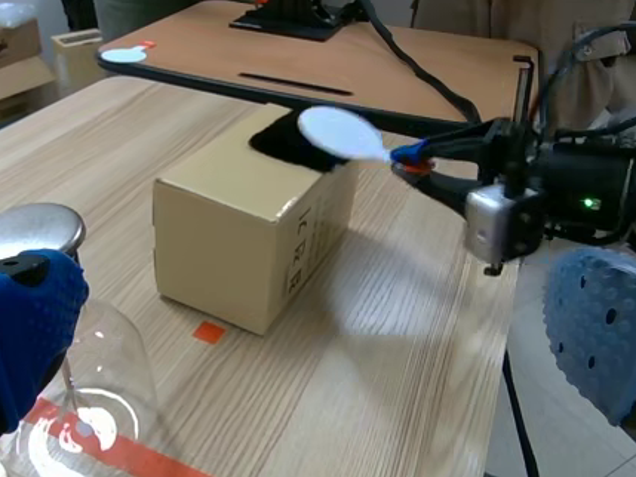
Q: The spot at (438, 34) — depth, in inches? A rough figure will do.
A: 45 in
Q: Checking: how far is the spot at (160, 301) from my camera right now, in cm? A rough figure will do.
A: 45 cm
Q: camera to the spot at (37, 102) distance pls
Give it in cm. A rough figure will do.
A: 223 cm
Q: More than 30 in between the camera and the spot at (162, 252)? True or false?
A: false
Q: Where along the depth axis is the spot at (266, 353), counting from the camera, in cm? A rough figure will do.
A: 42 cm
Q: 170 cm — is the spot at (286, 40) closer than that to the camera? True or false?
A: true
